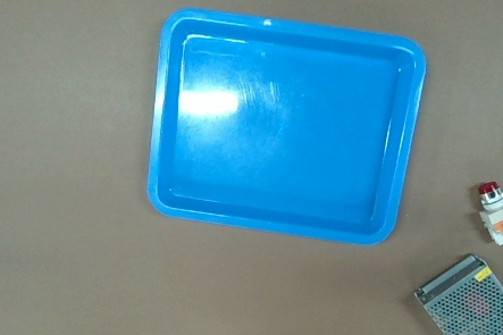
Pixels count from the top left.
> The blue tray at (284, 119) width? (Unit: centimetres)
33.1 centimetres
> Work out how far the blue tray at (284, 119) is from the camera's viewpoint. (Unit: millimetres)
590 millimetres
